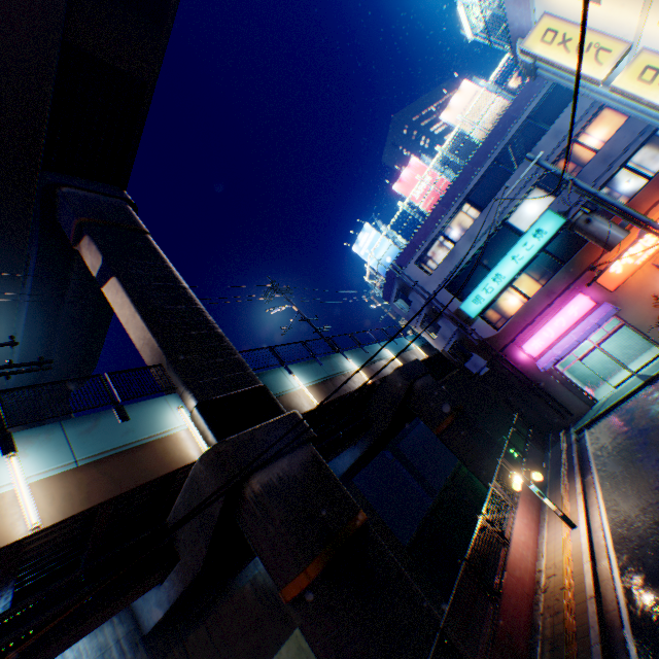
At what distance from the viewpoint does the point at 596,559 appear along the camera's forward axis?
9.58 meters

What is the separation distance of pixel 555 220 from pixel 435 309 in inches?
350

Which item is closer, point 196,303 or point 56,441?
point 56,441

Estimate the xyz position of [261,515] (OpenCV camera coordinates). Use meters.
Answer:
(-1.93, 5.24, 9.29)

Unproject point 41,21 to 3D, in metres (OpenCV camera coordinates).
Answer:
(-10.41, -11.15, 11.91)

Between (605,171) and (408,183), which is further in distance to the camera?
(408,183)

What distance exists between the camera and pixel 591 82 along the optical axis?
8.98m

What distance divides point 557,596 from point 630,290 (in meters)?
16.8

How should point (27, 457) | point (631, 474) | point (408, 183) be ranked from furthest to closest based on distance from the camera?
point (408, 183) → point (631, 474) → point (27, 457)

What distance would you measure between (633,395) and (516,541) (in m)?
11.2

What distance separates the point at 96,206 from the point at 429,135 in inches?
2861

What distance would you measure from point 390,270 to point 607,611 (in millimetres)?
21092

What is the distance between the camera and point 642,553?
8555 millimetres

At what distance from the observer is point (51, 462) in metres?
7.96

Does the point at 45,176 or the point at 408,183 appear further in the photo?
the point at 408,183

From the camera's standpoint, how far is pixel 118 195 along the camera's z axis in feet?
60.1

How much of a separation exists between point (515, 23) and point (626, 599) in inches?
647

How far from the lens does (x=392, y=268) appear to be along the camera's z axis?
1020 inches

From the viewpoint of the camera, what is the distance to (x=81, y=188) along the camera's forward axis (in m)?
16.7

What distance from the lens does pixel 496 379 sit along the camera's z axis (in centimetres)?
2345

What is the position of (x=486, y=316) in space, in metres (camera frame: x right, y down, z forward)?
(10.92, -0.89, 22.91)

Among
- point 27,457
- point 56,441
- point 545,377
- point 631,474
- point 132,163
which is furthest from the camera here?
point 545,377

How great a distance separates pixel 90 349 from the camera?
896 inches
